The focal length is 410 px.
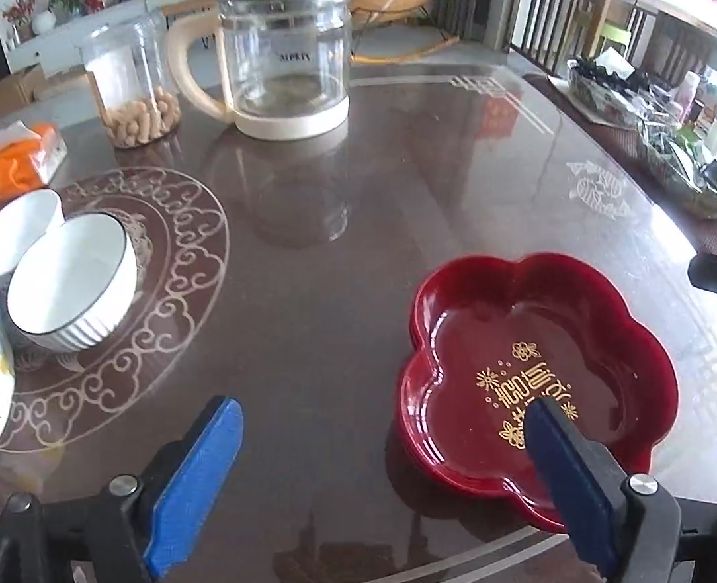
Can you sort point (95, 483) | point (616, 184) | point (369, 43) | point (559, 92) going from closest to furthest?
point (95, 483) < point (616, 184) < point (559, 92) < point (369, 43)

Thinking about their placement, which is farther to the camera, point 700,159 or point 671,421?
point 700,159

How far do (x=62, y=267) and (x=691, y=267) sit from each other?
1.404ft

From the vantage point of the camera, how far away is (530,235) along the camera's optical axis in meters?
0.348

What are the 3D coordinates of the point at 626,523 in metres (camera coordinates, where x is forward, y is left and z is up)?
(0.057, -0.052, -0.046)

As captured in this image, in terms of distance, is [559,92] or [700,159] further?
[559,92]

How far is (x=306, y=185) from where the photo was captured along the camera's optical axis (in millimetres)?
384

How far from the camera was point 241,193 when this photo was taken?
14.78 inches

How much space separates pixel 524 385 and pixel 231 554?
0.204 metres

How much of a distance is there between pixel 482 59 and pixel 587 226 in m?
2.056

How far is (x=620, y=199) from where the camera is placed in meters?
0.391

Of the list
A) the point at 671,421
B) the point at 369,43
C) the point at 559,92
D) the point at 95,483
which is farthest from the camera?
the point at 369,43

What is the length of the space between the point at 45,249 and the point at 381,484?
308mm

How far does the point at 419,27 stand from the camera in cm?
221.5

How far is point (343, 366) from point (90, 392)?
189 mm

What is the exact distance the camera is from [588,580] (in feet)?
0.562

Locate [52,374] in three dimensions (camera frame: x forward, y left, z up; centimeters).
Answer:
(25.1, 24.3, -6.5)

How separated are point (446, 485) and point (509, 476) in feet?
0.175

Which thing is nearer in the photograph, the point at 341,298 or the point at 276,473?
the point at 276,473

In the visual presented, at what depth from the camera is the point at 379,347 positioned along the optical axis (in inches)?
10.86

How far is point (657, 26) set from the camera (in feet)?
6.310

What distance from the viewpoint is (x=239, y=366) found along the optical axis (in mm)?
265

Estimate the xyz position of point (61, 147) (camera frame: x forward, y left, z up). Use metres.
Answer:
(0.427, 0.413, 0.197)
